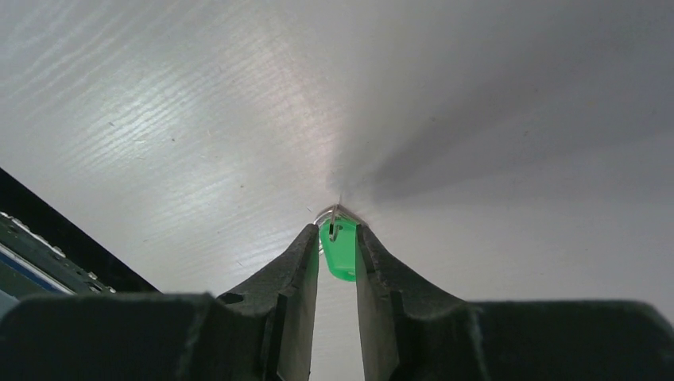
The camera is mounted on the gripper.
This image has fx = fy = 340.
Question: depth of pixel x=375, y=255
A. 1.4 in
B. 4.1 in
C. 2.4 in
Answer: B.

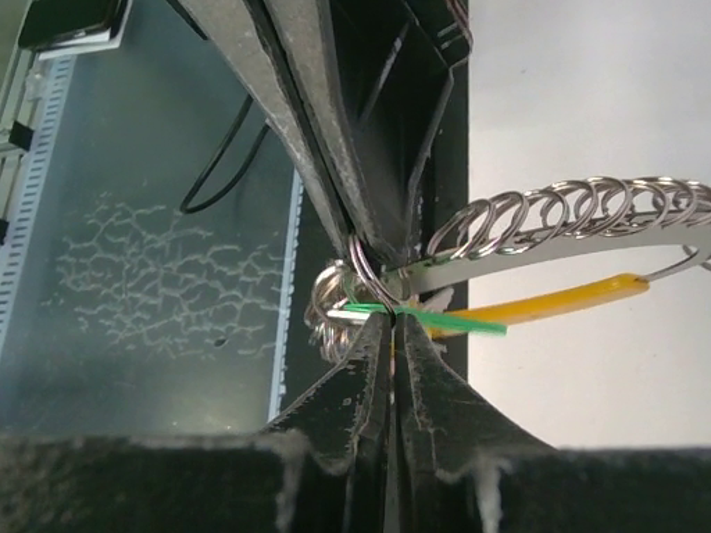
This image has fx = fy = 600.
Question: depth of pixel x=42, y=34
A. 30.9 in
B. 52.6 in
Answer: A.

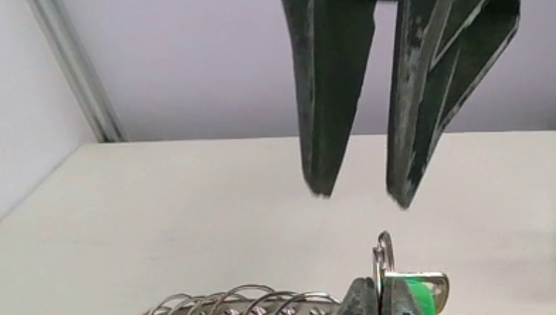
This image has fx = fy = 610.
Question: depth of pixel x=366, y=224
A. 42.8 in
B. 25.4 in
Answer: B.

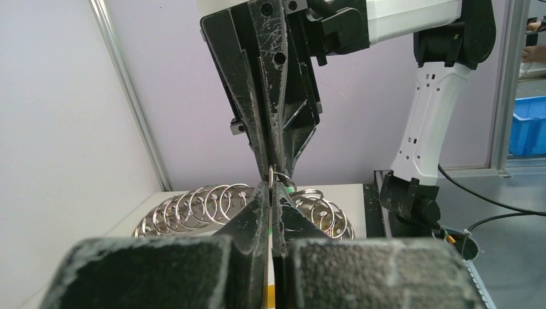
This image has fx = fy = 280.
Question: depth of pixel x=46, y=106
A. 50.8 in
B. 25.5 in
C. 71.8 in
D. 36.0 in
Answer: B.

